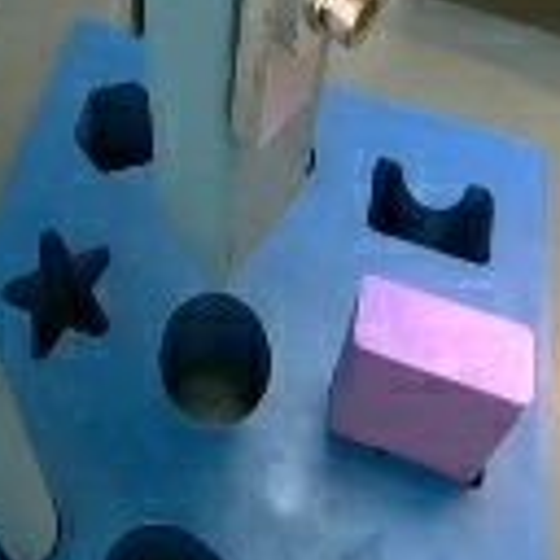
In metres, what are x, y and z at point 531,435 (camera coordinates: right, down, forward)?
(0.089, 0.041, 0.270)

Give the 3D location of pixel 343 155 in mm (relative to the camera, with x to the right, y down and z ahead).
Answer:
(28, -42, 312)

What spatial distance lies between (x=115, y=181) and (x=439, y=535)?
163 millimetres

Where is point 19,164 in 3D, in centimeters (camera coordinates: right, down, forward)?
(-11.6, -3.8, 29.1)

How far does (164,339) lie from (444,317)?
4.17 inches

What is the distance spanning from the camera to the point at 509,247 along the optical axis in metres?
0.30

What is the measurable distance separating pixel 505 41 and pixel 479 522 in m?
0.25

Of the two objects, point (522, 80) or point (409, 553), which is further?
point (522, 80)

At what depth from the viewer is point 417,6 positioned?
0.43 m

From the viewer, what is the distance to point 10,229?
277 millimetres

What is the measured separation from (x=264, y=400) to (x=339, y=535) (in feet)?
0.14

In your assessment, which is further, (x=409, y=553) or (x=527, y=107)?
(x=527, y=107)

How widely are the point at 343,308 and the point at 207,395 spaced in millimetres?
69

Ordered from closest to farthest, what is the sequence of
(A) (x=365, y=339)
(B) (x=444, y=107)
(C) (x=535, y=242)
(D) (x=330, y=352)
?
(A) (x=365, y=339), (D) (x=330, y=352), (C) (x=535, y=242), (B) (x=444, y=107)

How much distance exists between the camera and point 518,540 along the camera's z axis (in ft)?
0.83

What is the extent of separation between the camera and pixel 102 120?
326 millimetres

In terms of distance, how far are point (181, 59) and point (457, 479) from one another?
162 millimetres

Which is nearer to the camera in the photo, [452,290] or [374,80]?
[452,290]

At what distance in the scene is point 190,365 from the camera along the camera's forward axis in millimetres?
309

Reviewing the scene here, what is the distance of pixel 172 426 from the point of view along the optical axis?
9.99 inches

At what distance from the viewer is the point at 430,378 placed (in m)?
0.22

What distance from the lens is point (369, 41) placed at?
414 mm

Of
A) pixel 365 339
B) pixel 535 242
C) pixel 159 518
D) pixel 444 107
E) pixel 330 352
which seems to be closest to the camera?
pixel 365 339
